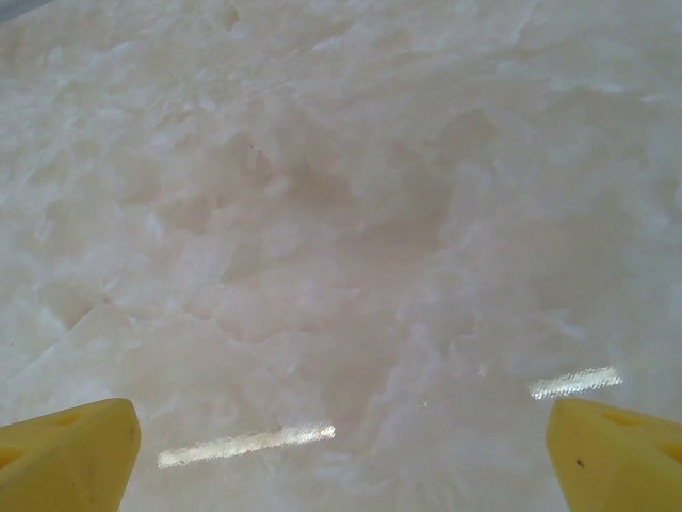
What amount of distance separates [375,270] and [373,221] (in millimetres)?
26

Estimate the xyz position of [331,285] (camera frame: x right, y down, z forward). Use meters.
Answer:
(-0.005, 0.013, 0.216)

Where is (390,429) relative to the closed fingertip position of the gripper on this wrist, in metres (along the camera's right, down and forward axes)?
(0.022, 0.042, 0.100)

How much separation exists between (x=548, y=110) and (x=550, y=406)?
0.474ft

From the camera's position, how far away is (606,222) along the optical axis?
7.63 inches

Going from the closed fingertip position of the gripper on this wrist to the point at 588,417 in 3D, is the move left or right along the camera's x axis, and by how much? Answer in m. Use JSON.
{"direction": "right", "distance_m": 0.047}

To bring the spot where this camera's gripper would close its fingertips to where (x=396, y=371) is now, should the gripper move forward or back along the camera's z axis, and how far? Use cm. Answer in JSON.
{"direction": "forward", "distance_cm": 10.5}

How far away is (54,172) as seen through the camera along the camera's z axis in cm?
27.6

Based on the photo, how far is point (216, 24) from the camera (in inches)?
10.90

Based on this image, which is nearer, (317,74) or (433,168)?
(433,168)

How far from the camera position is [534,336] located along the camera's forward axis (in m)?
0.189

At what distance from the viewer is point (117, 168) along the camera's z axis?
265 mm

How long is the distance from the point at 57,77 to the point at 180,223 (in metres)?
0.164

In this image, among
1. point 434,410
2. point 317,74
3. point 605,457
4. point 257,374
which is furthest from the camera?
point 317,74

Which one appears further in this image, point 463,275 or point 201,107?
point 201,107

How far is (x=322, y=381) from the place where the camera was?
0.205m

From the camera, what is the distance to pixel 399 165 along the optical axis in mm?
223

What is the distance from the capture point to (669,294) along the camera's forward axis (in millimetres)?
181

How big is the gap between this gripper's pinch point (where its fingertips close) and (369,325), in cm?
11.4

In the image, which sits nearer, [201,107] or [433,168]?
[433,168]

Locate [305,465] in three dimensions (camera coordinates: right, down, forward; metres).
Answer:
(-0.017, 0.097, 0.197)

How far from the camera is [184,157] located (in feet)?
0.839

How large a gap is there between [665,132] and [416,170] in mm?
118

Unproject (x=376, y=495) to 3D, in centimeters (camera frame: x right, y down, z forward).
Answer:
(1.6, 10.6, 18.8)

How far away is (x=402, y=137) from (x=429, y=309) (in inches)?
3.71

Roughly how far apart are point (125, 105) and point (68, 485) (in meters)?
0.268

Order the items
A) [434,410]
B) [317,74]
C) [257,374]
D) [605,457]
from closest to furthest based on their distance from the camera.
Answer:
1. [605,457]
2. [434,410]
3. [257,374]
4. [317,74]
